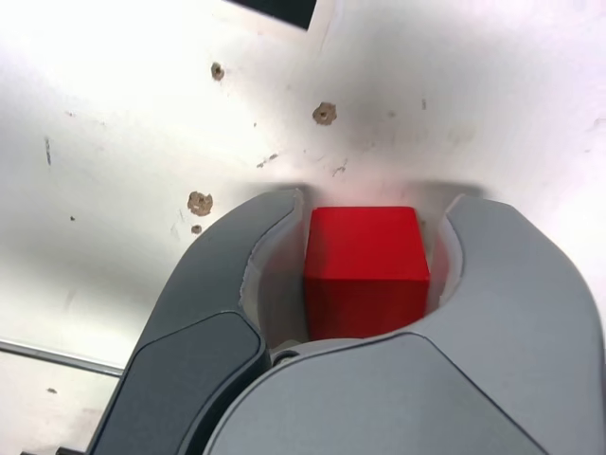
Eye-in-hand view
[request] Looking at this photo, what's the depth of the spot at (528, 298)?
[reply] 6.7 centimeters
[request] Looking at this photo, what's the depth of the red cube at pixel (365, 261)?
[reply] 12.0 centimeters
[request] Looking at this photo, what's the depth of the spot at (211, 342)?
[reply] 7.1 centimeters
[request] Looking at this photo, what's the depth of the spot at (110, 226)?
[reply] 16.7 centimeters
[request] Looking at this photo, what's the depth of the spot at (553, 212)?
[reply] 13.8 centimeters
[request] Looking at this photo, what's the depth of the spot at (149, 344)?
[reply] 7.2 centimeters
